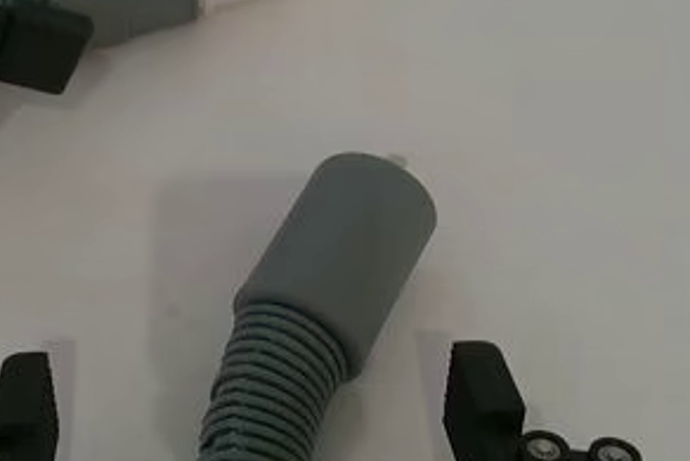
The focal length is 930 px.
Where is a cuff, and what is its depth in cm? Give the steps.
Location: (365, 239)
Edge pixels: (285, 220), (405, 285)
Size in the image = sqrt((405 - 285)^2 + (285 - 220)^2) = 136 px
Real size: about 2.6 cm
Depth = focal length * real size / size in the image = 930 * 2.6 / 136 = 17.8 cm
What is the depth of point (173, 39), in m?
0.25
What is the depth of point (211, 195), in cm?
22.1
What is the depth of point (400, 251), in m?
0.18
